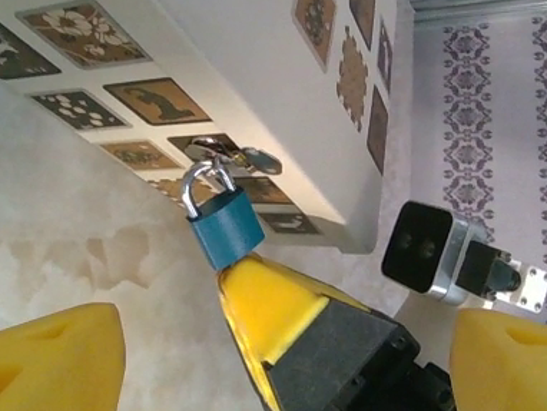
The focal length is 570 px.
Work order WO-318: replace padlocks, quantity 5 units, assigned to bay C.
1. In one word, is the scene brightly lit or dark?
Bright
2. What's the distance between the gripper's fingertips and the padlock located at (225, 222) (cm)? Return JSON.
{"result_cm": 12.4}
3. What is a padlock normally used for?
Locking things shut
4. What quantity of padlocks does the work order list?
5 units
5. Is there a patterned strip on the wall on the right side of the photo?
Yes, there is.
